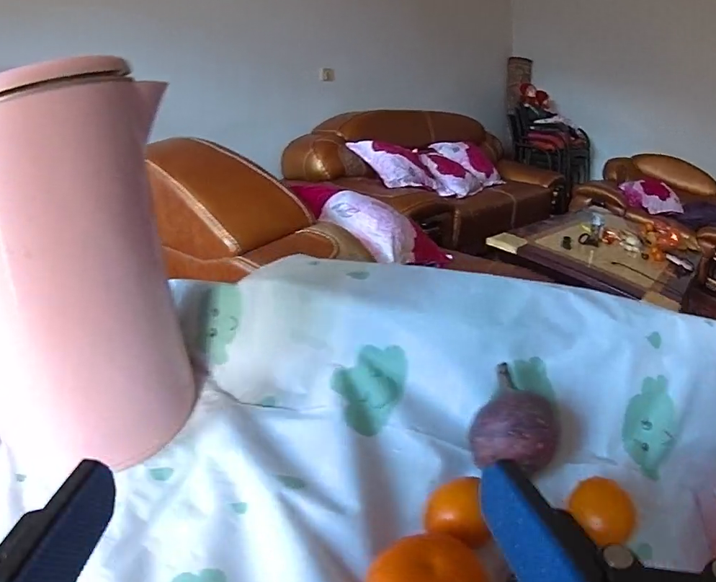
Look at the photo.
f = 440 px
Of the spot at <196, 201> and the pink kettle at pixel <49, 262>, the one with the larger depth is the spot at <196, 201>.
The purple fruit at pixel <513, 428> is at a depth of 19.8cm.
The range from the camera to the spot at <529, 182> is 319.8cm.
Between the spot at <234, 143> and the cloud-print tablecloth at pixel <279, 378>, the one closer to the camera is the cloud-print tablecloth at pixel <279, 378>.
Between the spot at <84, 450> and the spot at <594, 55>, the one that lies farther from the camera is the spot at <594, 55>.
